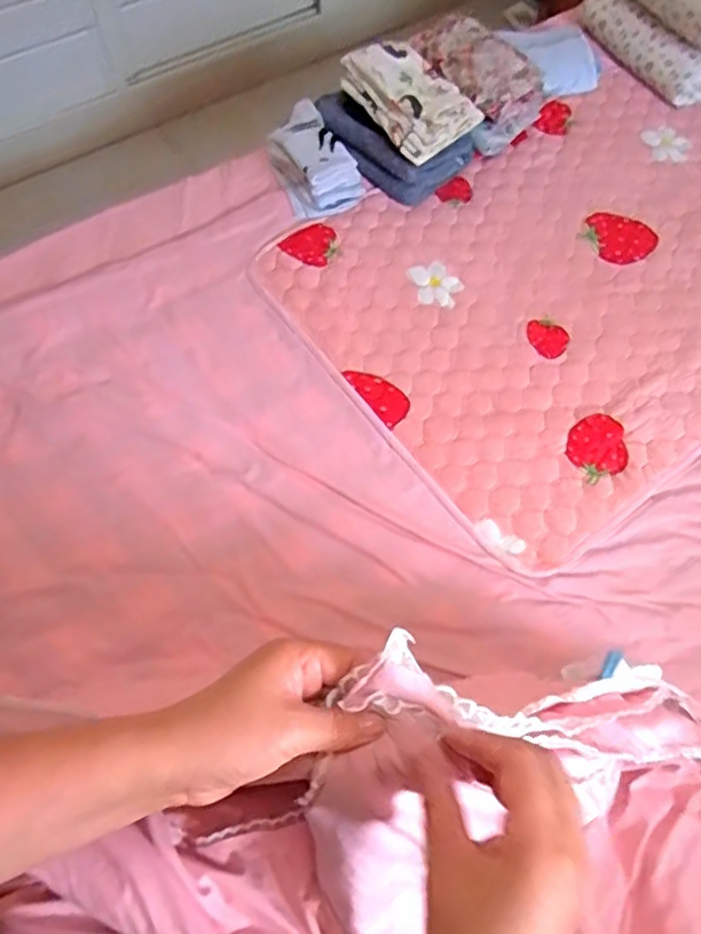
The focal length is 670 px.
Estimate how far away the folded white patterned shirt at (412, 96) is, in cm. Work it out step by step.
Endpoints: (363, 47), (451, 144)
Actual span ≈ 21.8 cm
Span in pixels = √((451 − 363)² + (144 − 47)²) = 131 px
Depth = focal length × actual span ÷ span in pixels = 670 × 21.8 ÷ 131 = 111.5 cm
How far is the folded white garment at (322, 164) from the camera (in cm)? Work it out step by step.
Endpoints: (296, 103), (348, 207)
Actual span ≈ 19.7 cm
Span in pixels = √((348 − 296)² + (207 − 103)²) = 116 px
Depth = focal length × actual span ÷ span in pixels = 670 × 19.7 ÷ 116 = 113.8 cm
